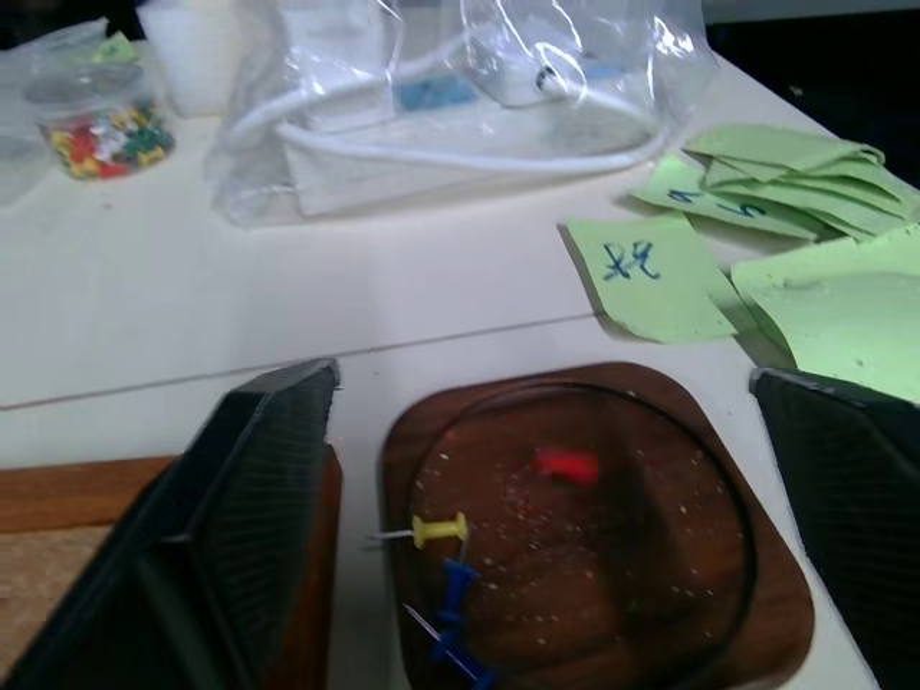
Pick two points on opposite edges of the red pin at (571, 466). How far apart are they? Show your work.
Real size ~ 1.6 cm
Edge pixels: (536, 462), (597, 469)
Apparent size = sqrt((597 - 536)**2 + (469 - 462)**2) = 61 px
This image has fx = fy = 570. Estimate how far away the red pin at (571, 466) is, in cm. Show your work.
Distance from the camera = focal length * real size / apparent size = 570 * 1.6 / 61 = 15.0 cm
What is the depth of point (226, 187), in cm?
26.0
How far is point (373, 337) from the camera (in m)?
0.207
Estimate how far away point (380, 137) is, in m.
0.239
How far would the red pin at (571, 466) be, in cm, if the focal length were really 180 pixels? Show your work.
Distance from the camera = focal length * real size / apparent size = 180 * 1.6 / 61 = 4.7 cm
